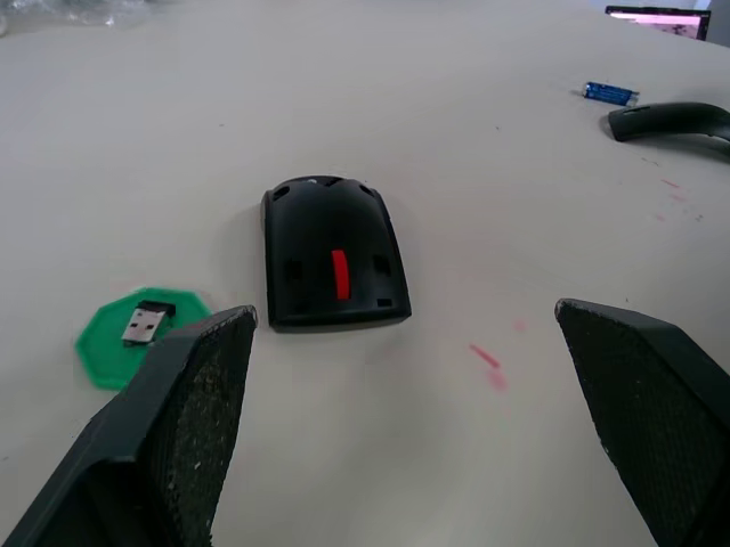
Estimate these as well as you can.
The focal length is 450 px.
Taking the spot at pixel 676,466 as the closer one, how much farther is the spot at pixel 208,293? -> 5.2 inches
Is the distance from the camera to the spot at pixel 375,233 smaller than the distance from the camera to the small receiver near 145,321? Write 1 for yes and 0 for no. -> 0
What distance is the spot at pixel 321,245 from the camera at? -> 7.5 inches
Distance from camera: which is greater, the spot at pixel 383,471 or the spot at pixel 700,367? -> The spot at pixel 383,471
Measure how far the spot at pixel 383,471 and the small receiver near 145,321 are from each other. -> 4.0 inches
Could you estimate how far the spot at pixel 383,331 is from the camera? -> 7.5 inches
